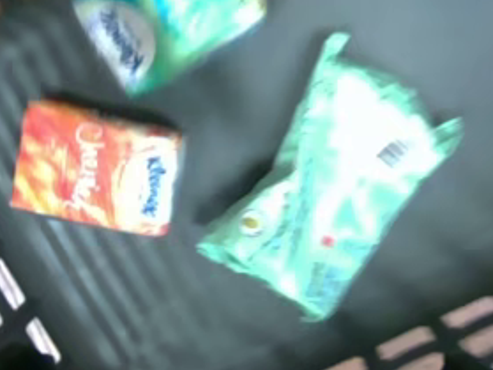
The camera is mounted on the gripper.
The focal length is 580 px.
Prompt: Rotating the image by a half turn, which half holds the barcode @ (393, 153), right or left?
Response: left

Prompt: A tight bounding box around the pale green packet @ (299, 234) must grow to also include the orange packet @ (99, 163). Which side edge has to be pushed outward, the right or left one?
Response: left

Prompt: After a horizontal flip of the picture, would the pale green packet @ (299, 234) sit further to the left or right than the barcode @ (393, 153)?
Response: right

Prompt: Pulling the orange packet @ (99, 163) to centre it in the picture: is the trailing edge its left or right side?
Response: left

